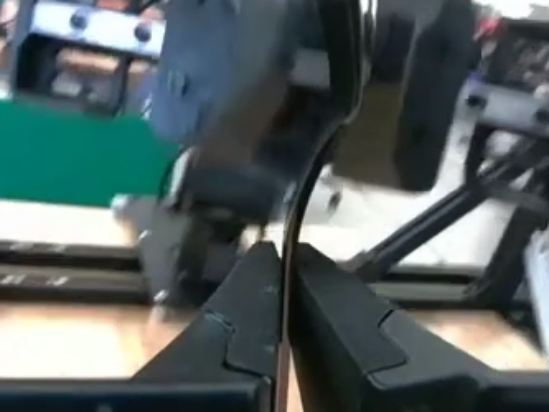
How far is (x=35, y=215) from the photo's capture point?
1.862 feet

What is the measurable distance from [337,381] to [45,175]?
138.2 centimetres

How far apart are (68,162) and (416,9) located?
1.309 meters

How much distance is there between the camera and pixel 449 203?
57.1 cm

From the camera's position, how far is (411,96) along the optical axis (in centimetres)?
14.0

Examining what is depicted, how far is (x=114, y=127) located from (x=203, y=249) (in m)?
0.918

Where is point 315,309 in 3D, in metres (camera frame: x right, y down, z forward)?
(0.006, 0.015, 0.078)

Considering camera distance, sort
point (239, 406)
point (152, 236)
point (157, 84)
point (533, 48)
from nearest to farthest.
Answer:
point (239, 406) → point (157, 84) → point (533, 48) → point (152, 236)

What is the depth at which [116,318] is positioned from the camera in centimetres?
46.4

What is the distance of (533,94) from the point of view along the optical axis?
0.556ft

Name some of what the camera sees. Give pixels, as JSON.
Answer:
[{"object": "slim black spoon", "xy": [333, 56]}]

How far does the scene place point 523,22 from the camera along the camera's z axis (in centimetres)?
17.5

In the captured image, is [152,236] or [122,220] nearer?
[152,236]

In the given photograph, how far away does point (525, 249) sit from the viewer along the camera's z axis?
63.7 cm

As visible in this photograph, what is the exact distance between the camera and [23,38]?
161mm

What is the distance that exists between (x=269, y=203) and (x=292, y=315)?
1.254ft

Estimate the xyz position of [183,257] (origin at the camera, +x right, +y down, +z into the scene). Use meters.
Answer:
(-0.088, 0.050, 0.513)

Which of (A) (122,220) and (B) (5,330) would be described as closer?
(B) (5,330)
